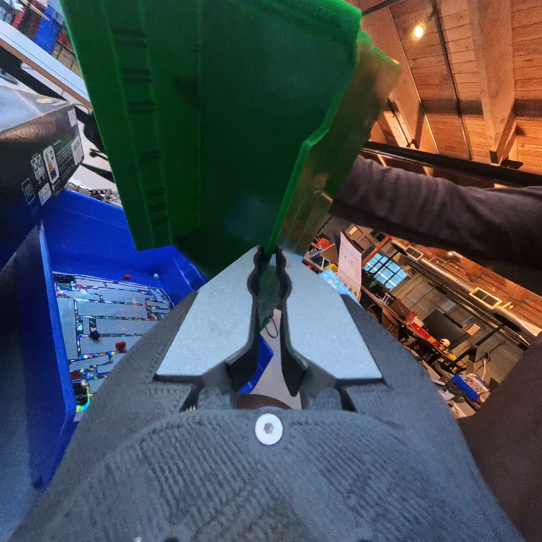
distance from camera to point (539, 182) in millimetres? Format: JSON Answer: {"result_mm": 2648}
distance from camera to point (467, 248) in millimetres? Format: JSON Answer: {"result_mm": 351}
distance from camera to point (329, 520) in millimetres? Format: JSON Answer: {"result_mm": 38}
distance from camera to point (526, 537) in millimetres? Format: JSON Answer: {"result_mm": 183}
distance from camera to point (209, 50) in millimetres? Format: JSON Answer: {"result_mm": 176}
